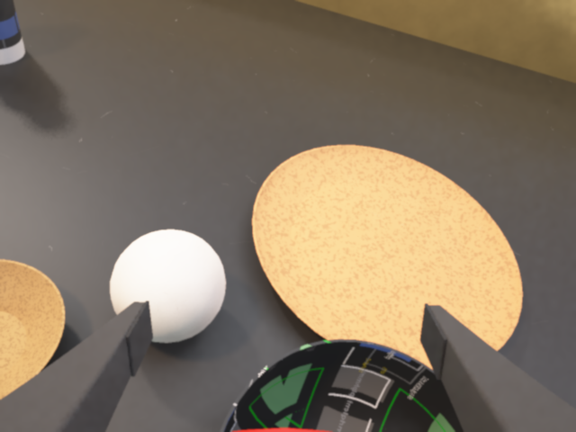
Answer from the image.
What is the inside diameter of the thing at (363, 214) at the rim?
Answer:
216 mm
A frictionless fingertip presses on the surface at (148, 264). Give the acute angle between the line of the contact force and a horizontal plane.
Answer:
67 deg
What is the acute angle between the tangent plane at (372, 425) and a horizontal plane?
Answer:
45 deg
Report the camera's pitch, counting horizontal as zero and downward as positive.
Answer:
47 deg
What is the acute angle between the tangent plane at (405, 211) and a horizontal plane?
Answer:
0 deg
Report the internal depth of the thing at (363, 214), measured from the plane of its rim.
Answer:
13 mm
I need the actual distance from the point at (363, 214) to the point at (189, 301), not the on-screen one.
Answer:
192 mm
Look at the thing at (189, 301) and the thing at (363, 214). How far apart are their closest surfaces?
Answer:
36 mm
